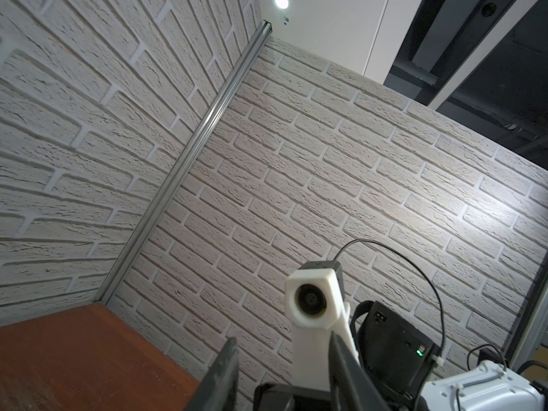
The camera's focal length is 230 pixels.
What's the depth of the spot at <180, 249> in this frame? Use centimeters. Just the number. 71.5
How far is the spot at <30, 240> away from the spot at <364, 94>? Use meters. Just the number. 0.867
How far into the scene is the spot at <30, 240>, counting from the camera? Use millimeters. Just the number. 476
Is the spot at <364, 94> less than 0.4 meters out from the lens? No.
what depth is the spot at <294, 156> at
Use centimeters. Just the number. 70.0
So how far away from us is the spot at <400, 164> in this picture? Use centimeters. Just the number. 64.8
